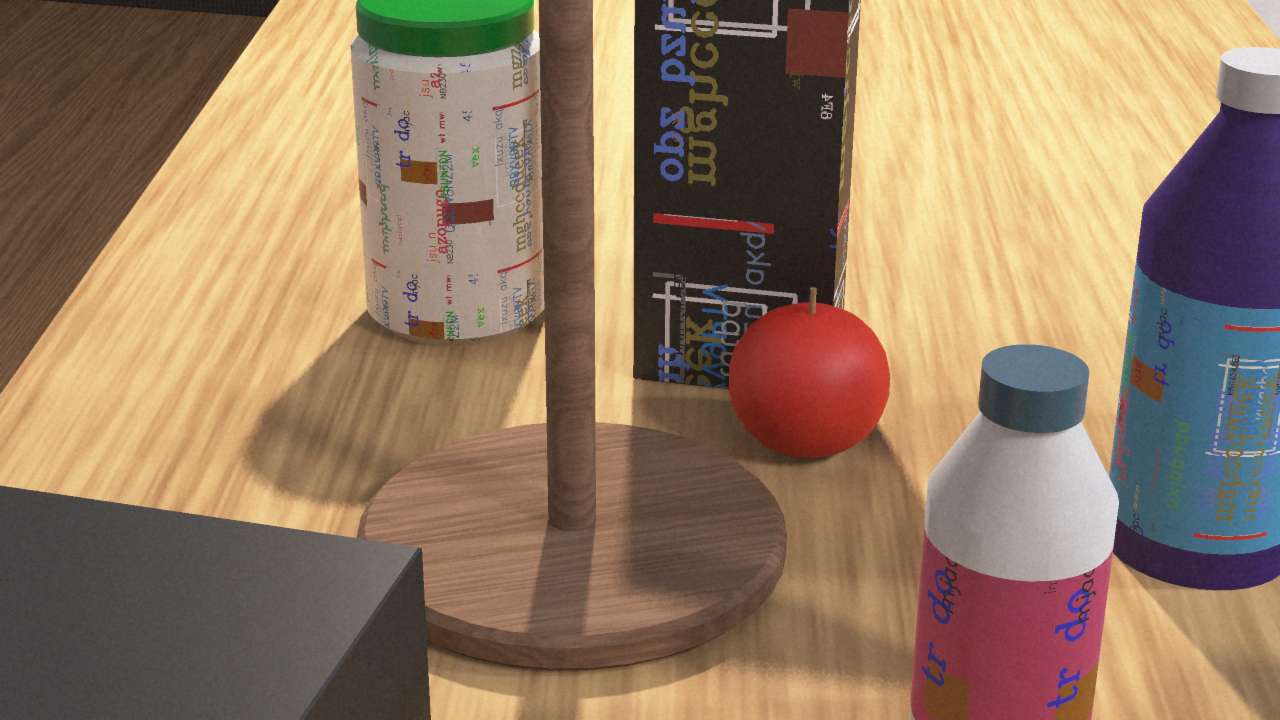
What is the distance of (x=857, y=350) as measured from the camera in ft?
2.490

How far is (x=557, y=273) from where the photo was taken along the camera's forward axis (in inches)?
26.19

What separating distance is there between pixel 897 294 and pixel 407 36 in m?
0.264

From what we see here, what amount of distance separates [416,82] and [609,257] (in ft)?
0.586

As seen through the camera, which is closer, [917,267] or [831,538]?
[831,538]

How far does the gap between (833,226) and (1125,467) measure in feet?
0.525

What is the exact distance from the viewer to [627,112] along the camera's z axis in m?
1.156

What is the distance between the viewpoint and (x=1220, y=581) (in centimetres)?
70.0

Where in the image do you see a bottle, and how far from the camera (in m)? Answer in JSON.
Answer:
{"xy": [1016, 551], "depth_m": 0.556}

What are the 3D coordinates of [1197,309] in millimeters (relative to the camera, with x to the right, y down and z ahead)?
(185, -17, 660)

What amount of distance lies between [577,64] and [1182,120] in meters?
0.615

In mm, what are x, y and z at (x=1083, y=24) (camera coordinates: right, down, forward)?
(295, -223, 1318)

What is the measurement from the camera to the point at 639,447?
764 mm

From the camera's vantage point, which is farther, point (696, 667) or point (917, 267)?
point (917, 267)

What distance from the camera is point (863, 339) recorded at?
0.764 meters

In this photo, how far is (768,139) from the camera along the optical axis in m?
0.786

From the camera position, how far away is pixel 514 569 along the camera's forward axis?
686 millimetres
